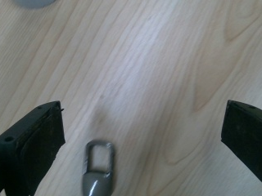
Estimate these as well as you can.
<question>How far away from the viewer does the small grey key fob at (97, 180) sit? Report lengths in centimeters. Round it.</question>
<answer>13 cm</answer>
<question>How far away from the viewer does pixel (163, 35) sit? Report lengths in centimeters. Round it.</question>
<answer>13 cm</answer>
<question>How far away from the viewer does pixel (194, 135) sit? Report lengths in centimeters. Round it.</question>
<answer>13 cm</answer>
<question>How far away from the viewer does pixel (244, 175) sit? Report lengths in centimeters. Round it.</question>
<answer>12 cm</answer>
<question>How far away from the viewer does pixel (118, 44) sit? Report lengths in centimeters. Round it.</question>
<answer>14 cm</answer>
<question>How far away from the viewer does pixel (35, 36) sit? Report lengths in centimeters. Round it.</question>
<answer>14 cm</answer>
